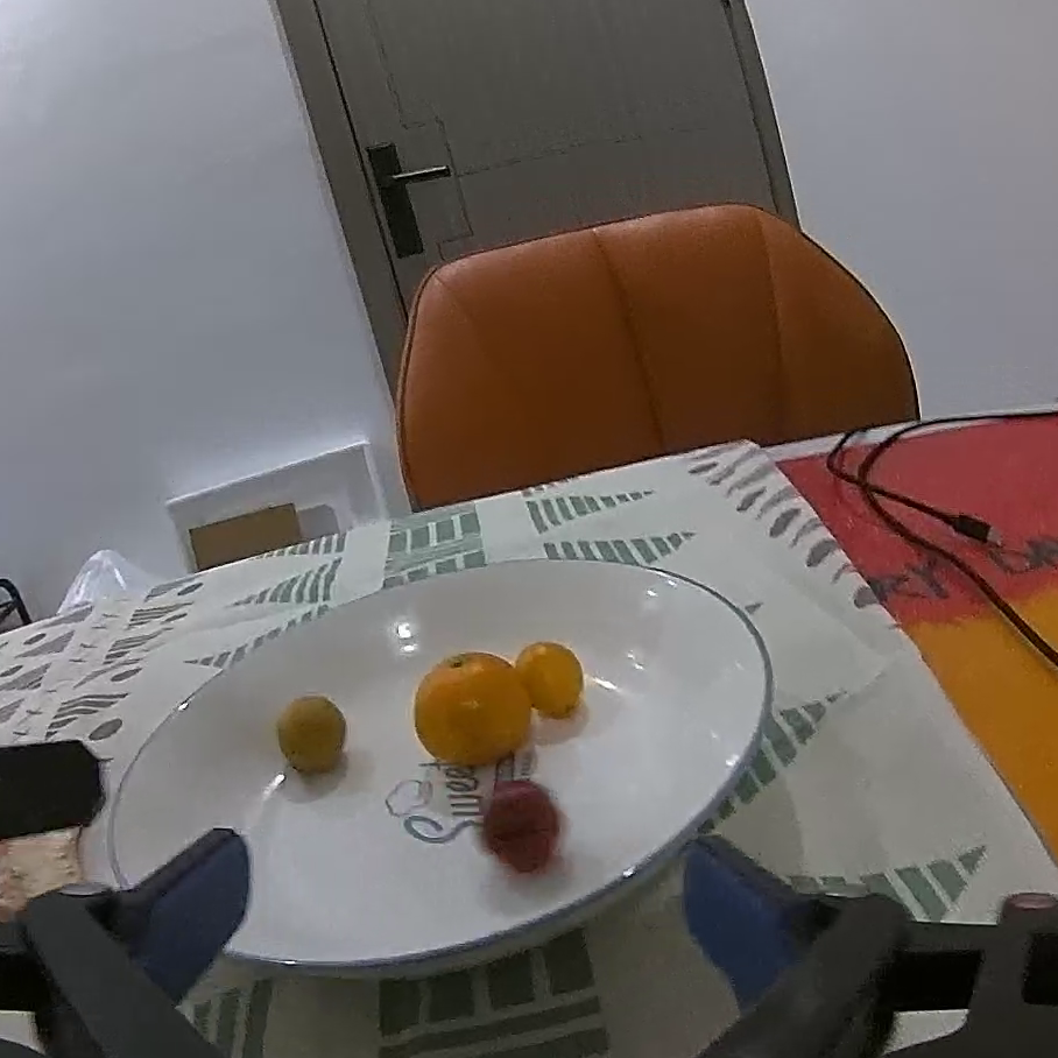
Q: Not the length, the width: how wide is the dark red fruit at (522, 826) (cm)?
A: 2.1 cm
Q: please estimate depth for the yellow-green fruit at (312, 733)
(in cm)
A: 30.1 cm
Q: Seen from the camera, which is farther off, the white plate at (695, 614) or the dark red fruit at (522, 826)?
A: The white plate
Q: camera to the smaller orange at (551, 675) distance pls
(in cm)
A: 28.9 cm
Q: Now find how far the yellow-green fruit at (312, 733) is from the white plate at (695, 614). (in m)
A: 0.136 m
